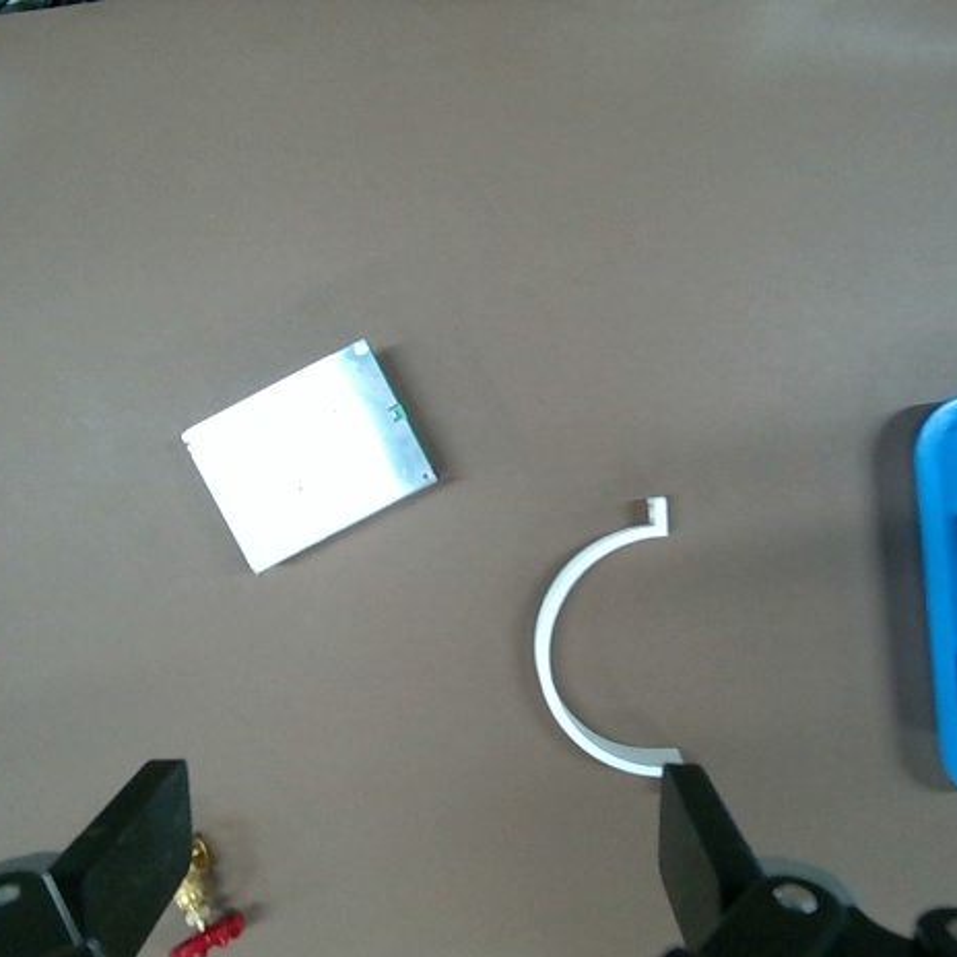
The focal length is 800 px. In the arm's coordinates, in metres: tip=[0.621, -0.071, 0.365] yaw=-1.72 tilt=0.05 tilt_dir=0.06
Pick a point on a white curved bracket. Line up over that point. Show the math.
White curved bracket: pixel (640, 762)
Going straight down, the gripper lands at: (467, 575)
Error right in the picture ≈ 0.112 m
Error up in the picture ≈ -0.125 m
Picture right, in the arm's axes = (cos(yaw), sin(yaw)) = (cos(-1.72), sin(-1.72)) = (-0.149, -0.989)
Picture up, in the arm's axes = (-sin(yaw), cos(yaw)) = (0.989, -0.149)
Move = error right × picture right + error up × picture up = 0.112 × (-0.149, -0.989) + (-0.125) × (0.989, -0.149) = (-0.140, -0.092) m
New position = tip + move = (0.621, -0.071) + (-0.140, -0.092) = (0.481, -0.163) m
Length of the move = √((-0.140)² + (-0.092)²) = 0.168 m
Lined up before moving (within 0.02 m)? 0.168 ≥ 0.02, so no
